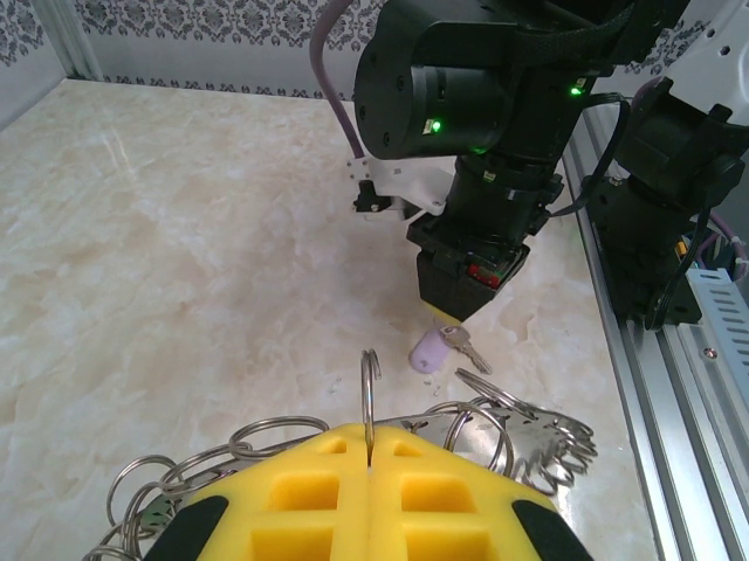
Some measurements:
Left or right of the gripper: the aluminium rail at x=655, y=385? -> right
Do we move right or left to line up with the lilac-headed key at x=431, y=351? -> right
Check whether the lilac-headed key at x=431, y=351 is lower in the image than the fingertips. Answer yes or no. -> no
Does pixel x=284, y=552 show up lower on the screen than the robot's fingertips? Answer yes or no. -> yes
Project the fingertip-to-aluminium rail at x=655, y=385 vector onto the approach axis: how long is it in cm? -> 21.5
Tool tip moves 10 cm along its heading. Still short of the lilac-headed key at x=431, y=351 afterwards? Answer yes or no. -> yes
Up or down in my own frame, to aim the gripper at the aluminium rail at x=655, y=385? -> down
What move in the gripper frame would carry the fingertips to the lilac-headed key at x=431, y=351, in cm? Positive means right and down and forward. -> (4.9, 13.7, 23.8)
